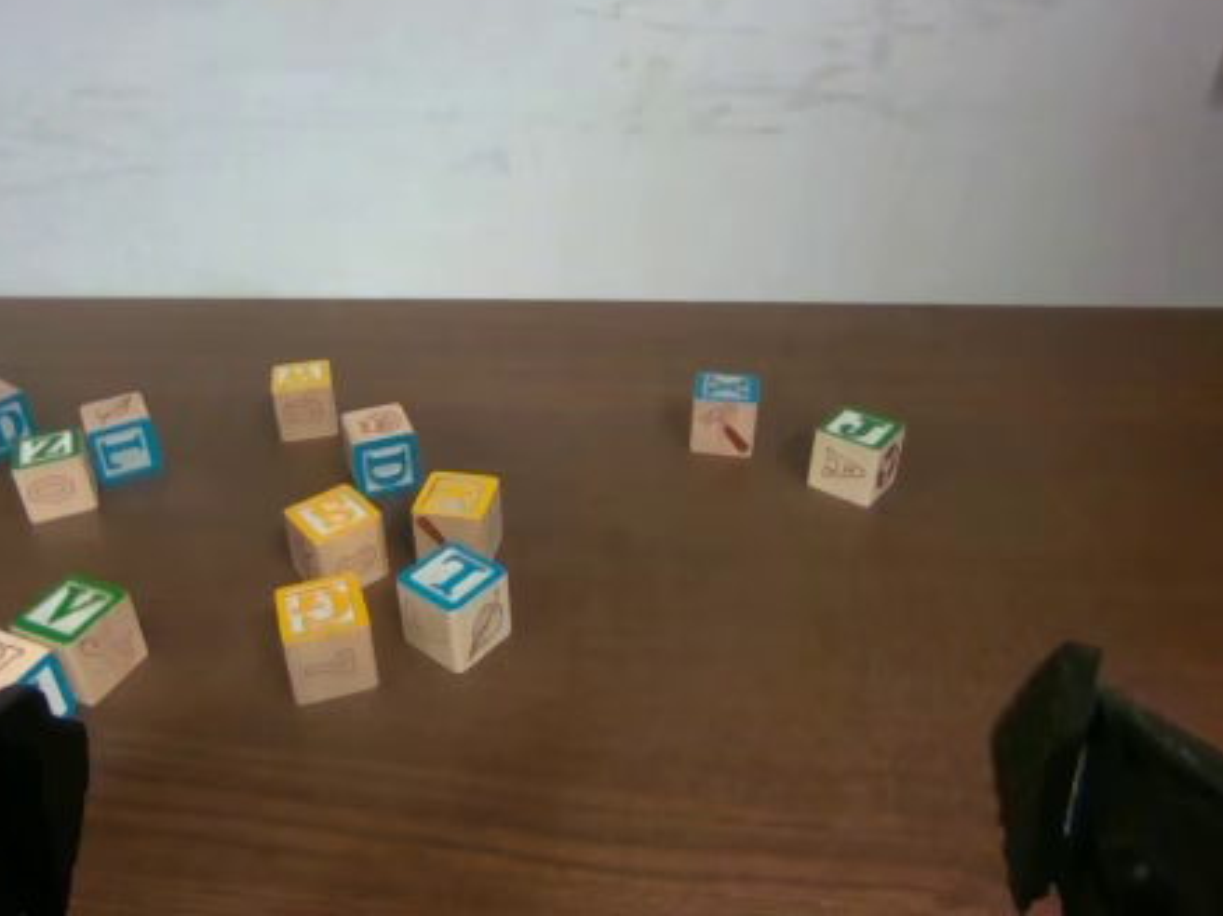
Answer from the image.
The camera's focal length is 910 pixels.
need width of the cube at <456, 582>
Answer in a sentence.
I'd put it at 44 mm.
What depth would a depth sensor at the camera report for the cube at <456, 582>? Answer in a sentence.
I'd say 329 mm.
